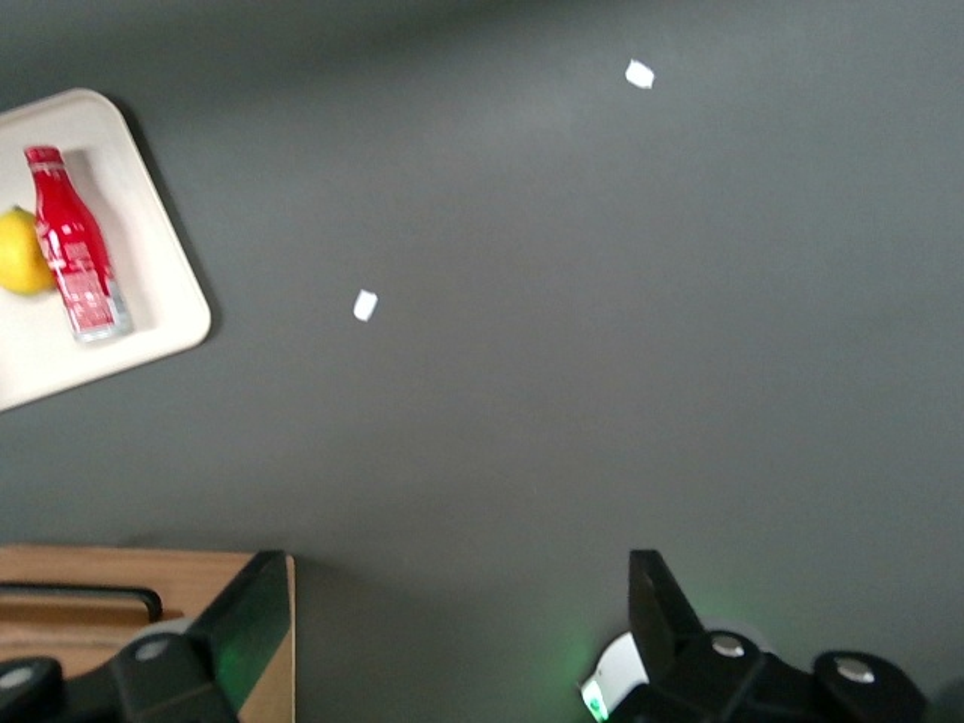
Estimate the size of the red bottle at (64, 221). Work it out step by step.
Real span ~ 19.1 cm
Opposite edges: (40, 146), (103, 336)
Span in the image = sqrt((103 - 40)**2 + (336 - 146)**2) = 200 px
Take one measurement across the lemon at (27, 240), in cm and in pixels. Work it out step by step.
Real span ~ 8.2 cm
Opposite edges: (27, 211), (27, 294)
Span in the image = 294 - 211 = 83 px
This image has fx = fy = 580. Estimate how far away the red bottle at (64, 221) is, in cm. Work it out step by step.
Distance = focal length * real span / span in the image = 580 * 19.1 / 200 = 55.4 cm
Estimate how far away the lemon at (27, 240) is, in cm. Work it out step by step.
Distance = focal length * real span / span in the image = 580 * 8.2 / 83 = 57.3 cm
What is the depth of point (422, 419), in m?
0.662
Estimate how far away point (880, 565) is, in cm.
72.9
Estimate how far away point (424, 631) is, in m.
0.714
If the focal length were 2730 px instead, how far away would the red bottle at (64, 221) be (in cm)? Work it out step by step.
Distance = focal length * real span / span in the image = 2730 * 19.1 / 200 = 260.7 cm
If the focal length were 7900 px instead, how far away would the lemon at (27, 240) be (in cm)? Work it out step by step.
Distance = focal length * real span / span in the image = 7900 * 8.2 / 83 = 780.5 cm
